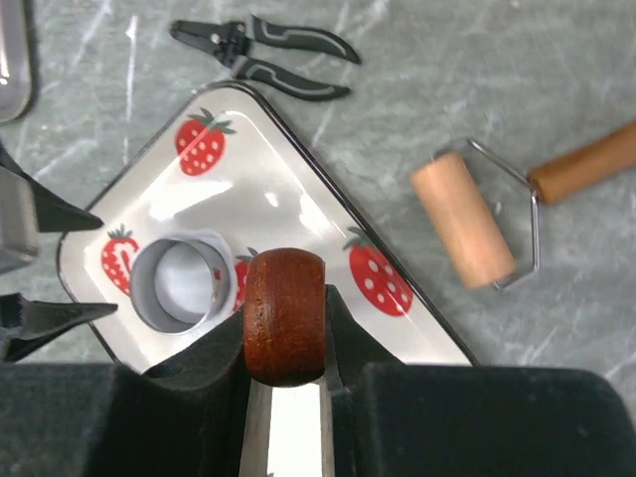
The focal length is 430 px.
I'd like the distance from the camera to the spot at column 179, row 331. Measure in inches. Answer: 15 inches
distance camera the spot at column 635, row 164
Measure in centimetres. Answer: 29 centimetres
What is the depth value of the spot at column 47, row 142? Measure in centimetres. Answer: 43 centimetres
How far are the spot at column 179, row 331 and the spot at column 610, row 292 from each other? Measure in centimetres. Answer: 34 centimetres
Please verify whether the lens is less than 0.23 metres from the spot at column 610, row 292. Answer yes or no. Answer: no
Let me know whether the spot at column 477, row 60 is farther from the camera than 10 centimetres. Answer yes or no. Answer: yes
